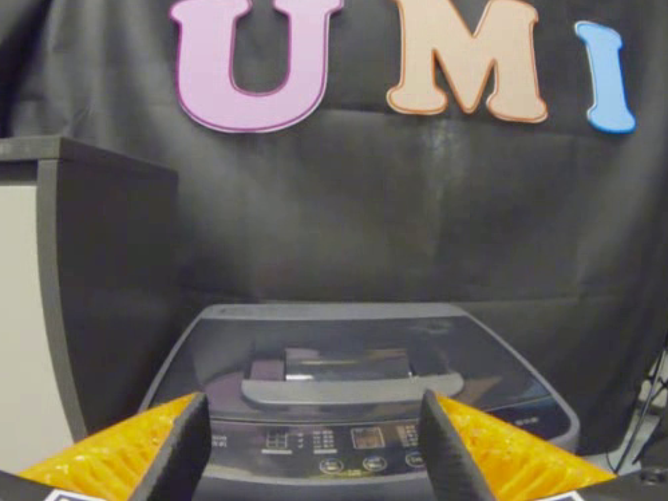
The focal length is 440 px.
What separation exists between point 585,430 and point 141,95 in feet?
4.230

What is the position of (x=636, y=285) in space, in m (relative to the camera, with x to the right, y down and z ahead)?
(0.680, 0.101, 0.817)

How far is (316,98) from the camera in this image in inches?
27.13

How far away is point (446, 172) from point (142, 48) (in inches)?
23.82

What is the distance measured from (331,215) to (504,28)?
0.525m

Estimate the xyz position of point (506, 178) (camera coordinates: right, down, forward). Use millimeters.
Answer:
(314, -146, 744)

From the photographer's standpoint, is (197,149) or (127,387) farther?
(197,149)

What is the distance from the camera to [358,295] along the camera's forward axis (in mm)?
765

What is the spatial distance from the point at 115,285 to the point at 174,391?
0.424 ft

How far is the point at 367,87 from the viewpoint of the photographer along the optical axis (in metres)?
0.690

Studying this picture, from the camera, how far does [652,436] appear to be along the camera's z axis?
943 mm

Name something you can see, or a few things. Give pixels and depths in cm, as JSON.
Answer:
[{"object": "control panel", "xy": [334, 442], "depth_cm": 31.8}]

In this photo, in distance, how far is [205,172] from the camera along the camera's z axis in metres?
0.712

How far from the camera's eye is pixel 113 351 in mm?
333

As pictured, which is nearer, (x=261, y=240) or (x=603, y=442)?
(x=261, y=240)

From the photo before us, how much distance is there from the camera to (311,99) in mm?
689

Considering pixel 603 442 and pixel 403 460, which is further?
pixel 603 442

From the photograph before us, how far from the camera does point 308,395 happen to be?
38.5cm
